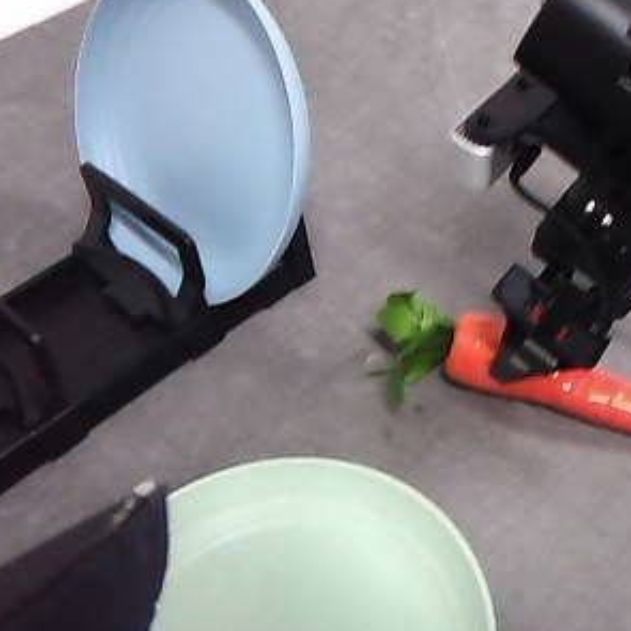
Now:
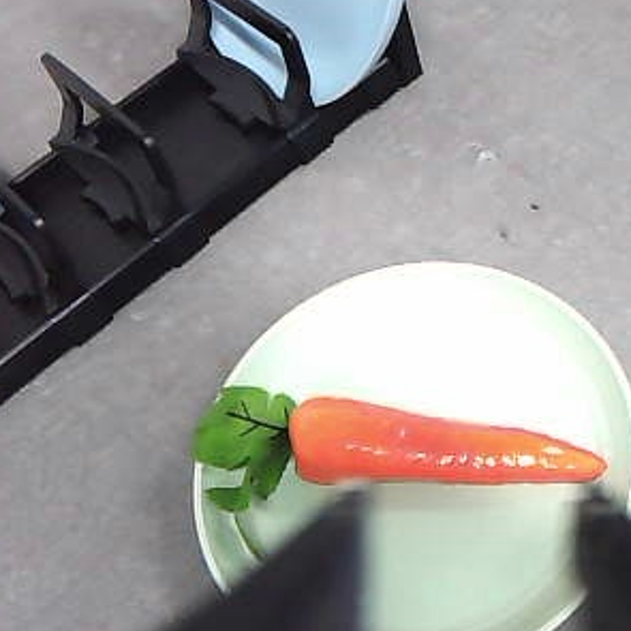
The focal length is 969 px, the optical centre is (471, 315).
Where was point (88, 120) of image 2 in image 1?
out of view
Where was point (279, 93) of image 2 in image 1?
[172, 291]
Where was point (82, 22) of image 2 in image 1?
out of view
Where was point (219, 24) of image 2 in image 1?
[118, 223]
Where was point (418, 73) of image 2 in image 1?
[312, 276]
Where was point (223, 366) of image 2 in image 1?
hidden
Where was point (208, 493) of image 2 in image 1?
out of view
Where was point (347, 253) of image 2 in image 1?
[231, 450]
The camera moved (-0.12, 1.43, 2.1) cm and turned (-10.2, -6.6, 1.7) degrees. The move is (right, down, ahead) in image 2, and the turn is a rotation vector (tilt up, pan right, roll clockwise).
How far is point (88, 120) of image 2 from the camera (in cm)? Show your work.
Match in image 1: out of view, so can't triangulate
Estimated depth ≈ 59.0 cm
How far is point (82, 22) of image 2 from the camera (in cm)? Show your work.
Match in image 1: out of view, so can't triangulate
Estimated depth ≈ 65.9 cm
